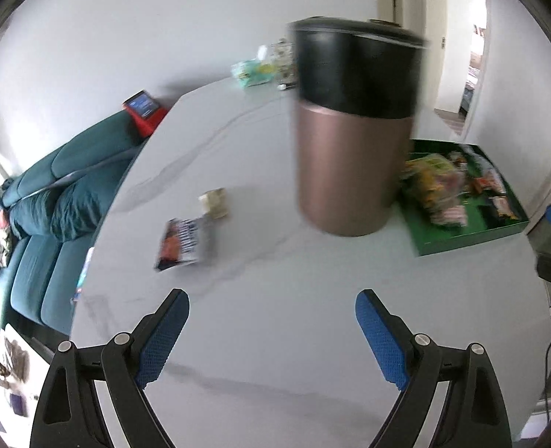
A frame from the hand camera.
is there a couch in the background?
Yes, there's a teal couch on the left beyond the table.

Checking: how far is the long pale marble-look worktop at column 269, row 313 from the black lid at column 358, row 70?
My estimate is 0.246 metres.

Is the long pale marble-look worktop at column 269, row 313 farther from the camera than the black lid at column 358, row 70? (yes/no)
yes

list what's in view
A pale table, a tall brown and black cylinder, a green tray of packets, two small items, a red item with a dark top, a teal couch and two dark gripper fingers.

Give me the depth of the surface at column 82, row 214.
0.793 metres from the camera.

Quick sanity check: the surface at column 380, row 372 more than 0.1 metres out from the camera? (yes/no)
yes

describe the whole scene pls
A pale marbled table fills most of the view, with a tall brown and black cylinder standing on it and a green tray of packets to its right. A couple of small items sit on the left part of the table, and a red item is near its far left edge. A teal couch is behind on the left, and two dark gripper fingers reach in from the bottom.

